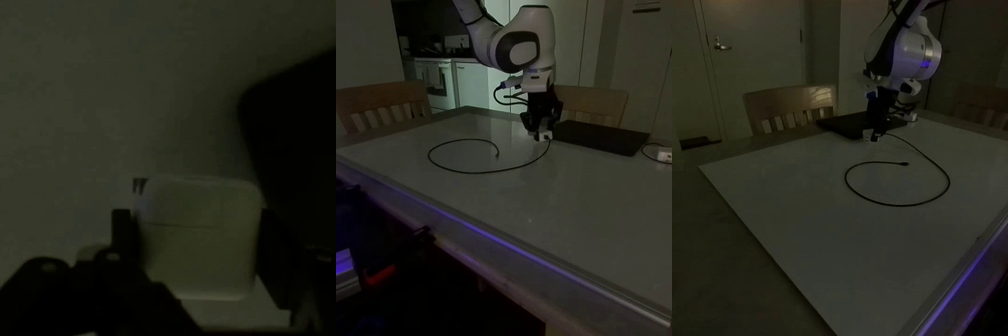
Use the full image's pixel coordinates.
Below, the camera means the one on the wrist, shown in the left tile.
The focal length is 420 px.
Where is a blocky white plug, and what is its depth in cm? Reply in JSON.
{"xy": [199, 244], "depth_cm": 14.6}
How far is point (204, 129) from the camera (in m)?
0.191
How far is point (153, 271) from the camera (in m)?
0.147
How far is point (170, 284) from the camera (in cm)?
14.8
